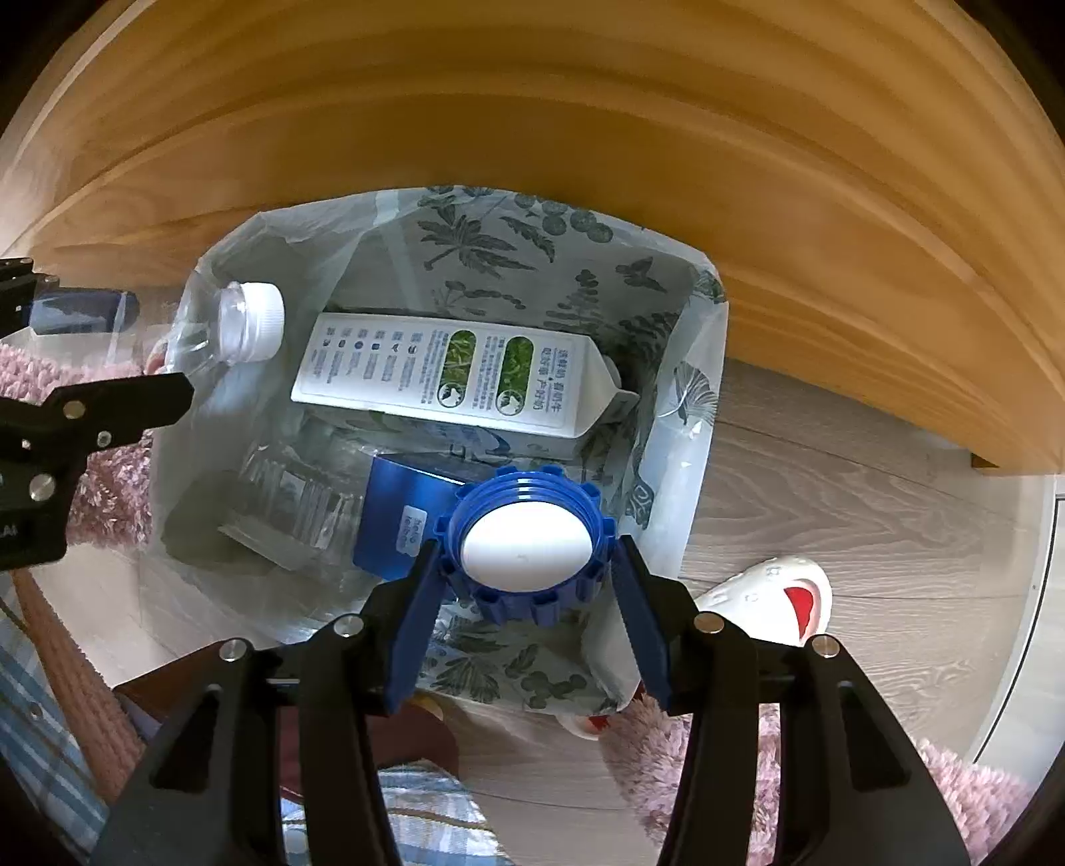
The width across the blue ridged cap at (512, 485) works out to 49 mm.
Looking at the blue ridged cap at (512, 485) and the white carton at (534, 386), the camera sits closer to the blue ridged cap.
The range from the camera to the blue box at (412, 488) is 190 mm.
